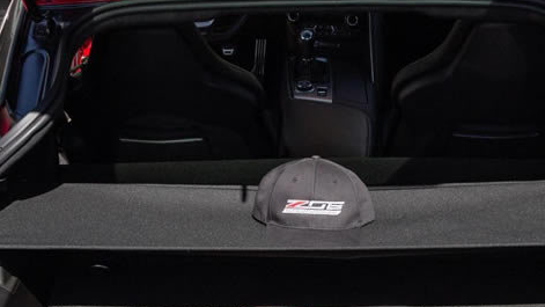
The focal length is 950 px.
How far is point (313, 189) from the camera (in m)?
1.89
